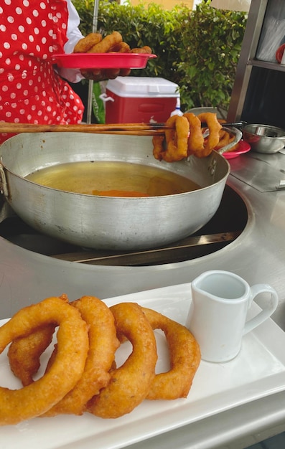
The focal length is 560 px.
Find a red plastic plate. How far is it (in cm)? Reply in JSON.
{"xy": [103, 60], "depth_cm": 146.4}
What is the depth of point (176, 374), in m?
0.900
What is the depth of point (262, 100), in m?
2.054
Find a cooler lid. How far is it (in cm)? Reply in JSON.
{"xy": [143, 87], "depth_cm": 267.6}
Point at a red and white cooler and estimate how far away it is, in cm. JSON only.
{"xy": [139, 100], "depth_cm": 271.2}
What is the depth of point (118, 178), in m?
1.519
